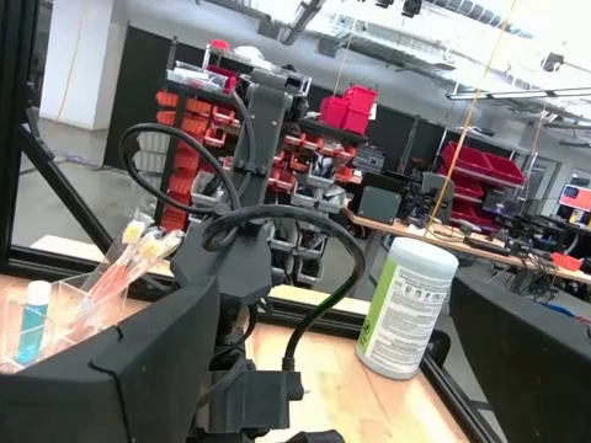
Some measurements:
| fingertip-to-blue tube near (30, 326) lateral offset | 11.6 inches left |
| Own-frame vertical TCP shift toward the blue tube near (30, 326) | down |
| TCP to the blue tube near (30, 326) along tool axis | 10.1 inches |
